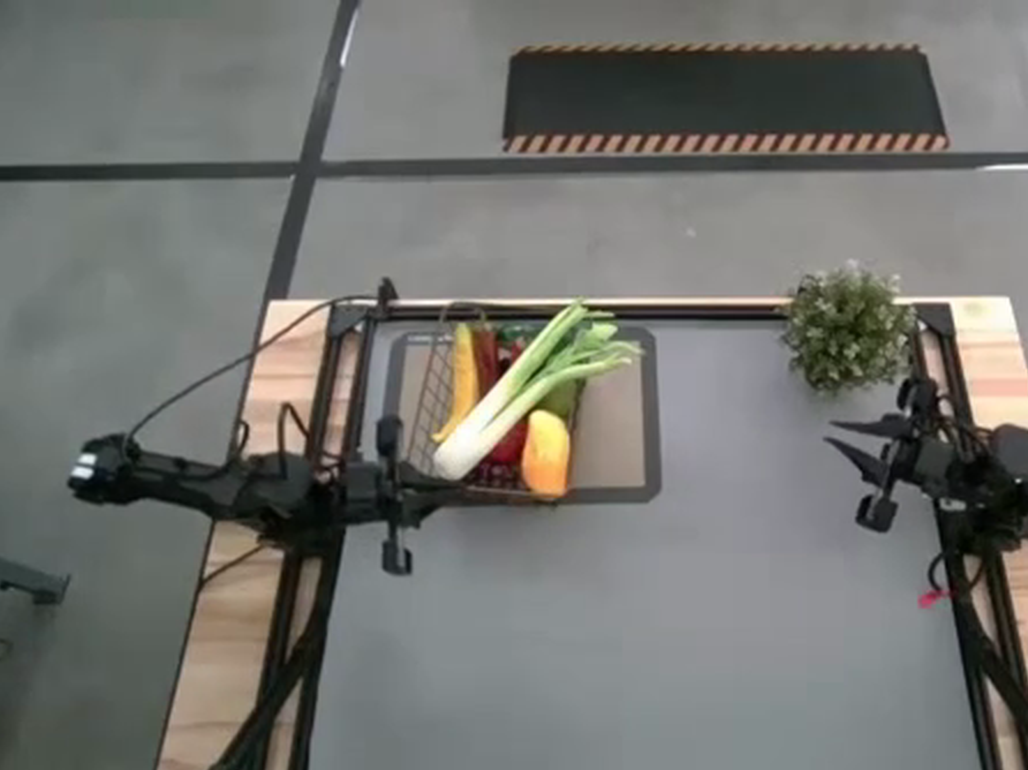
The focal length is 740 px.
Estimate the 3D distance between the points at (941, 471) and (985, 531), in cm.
12.7
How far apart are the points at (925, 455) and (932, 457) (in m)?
0.007
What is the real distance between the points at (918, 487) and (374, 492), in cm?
59.8
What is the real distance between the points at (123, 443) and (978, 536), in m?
1.046
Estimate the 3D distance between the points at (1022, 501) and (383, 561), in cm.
72.3
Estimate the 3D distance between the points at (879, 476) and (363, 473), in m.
0.595
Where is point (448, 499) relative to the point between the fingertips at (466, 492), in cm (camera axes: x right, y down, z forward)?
-1.9, 0.7, -1.3
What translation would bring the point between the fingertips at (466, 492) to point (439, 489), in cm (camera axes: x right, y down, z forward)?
-3.1, -0.4, -1.2
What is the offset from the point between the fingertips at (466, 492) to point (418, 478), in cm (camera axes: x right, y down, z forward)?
-5.5, -1.8, -1.6
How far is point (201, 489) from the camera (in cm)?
85.9
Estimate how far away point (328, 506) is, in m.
0.852
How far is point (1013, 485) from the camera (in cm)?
82.5
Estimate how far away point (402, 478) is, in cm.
87.9
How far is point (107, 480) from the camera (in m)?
0.887
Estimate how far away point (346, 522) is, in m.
0.863
